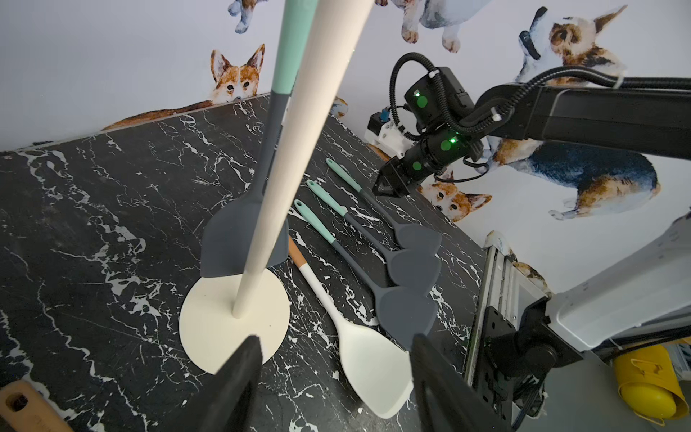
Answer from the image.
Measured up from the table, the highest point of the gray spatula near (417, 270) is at 4.8 centimetres.
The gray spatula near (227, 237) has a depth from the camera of 22.8 centimetres.
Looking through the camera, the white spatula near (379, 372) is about 33.2 centimetres away.
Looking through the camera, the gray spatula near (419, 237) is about 54.6 centimetres away.
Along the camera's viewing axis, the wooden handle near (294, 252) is 39.8 centimetres out.
